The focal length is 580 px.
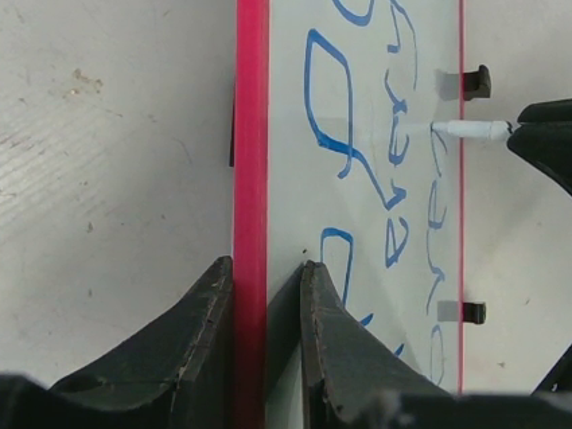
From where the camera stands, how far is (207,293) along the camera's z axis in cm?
11.6

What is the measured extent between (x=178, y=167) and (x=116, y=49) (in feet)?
0.229

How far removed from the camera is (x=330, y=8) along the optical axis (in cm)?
16.3

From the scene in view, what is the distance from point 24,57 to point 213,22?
10.2 centimetres

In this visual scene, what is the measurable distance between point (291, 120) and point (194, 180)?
190 millimetres

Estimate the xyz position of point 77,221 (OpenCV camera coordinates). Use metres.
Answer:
(-0.106, 0.003, 0.297)

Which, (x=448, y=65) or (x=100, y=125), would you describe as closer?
(x=100, y=125)

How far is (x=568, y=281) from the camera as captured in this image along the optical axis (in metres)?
0.445

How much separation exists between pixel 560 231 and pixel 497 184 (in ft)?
0.240

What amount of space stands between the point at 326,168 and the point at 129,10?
0.200 m

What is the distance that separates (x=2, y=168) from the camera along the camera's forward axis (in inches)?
11.11

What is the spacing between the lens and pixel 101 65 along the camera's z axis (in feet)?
0.991

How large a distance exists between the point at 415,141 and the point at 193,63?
13.8cm

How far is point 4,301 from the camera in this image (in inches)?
11.13

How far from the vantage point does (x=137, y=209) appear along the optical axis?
0.309 meters

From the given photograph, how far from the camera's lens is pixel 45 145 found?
29.0 centimetres

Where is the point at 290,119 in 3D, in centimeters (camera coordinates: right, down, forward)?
(0.1, -2.3, 13.8)

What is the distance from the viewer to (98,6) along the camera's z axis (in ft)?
0.989

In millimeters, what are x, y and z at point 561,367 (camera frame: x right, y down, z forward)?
(211, 117, 442)

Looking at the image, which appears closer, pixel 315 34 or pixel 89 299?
pixel 315 34

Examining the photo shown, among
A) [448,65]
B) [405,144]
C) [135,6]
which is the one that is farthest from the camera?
[448,65]

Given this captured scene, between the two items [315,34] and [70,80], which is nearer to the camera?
[315,34]

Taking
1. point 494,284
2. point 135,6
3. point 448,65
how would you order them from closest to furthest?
point 135,6 → point 448,65 → point 494,284
